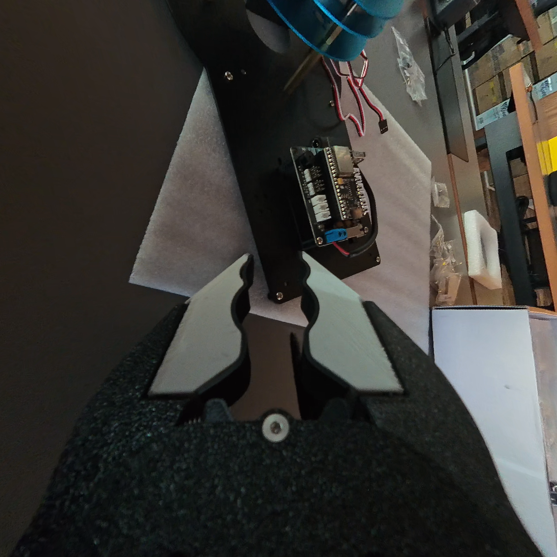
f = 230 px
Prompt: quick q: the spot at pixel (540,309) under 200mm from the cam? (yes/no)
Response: no

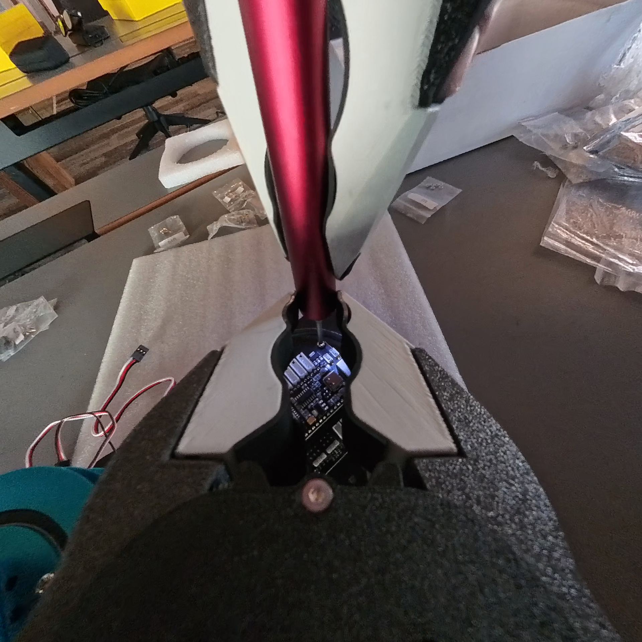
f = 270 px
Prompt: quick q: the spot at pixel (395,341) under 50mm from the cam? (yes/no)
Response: no

